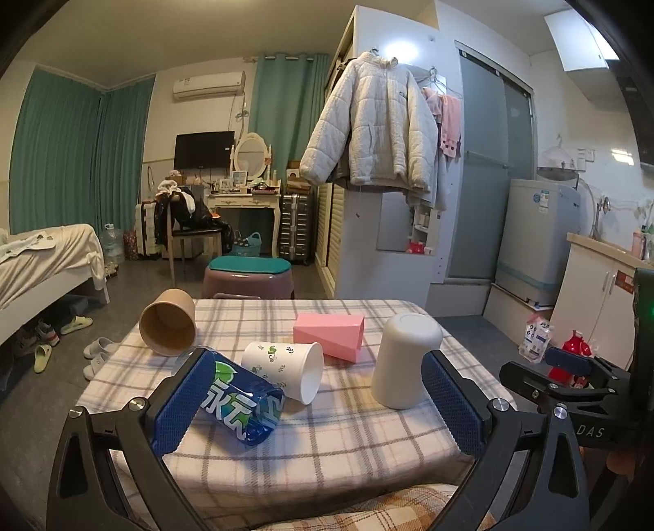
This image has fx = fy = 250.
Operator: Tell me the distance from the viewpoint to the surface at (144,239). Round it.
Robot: 233 cm.
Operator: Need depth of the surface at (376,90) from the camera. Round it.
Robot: 95 cm.
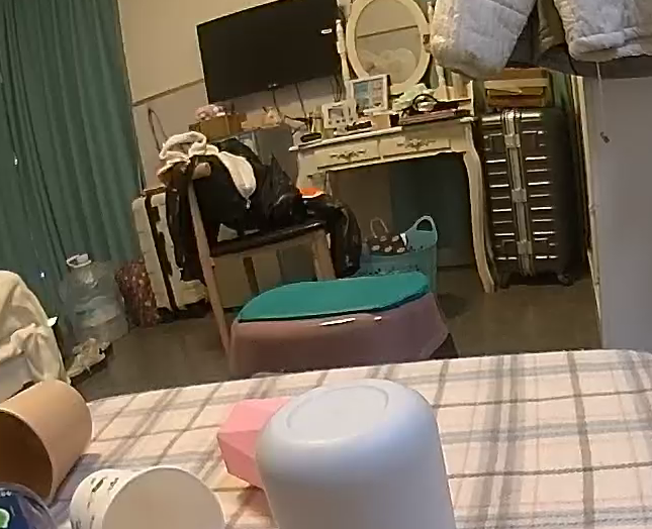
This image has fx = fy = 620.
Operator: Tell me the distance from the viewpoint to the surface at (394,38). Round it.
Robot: 273 cm.
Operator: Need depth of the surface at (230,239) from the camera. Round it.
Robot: 211 cm.
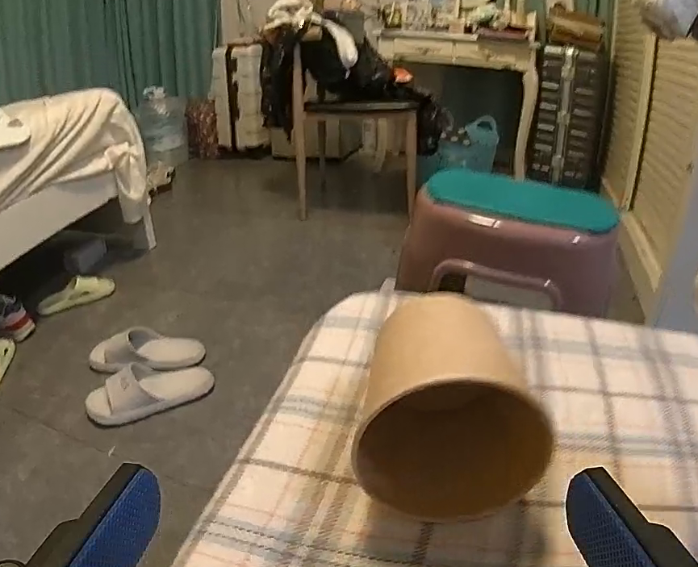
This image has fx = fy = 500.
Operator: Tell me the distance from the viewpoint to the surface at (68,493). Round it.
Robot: 78 cm.
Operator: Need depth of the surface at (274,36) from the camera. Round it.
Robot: 162 cm.
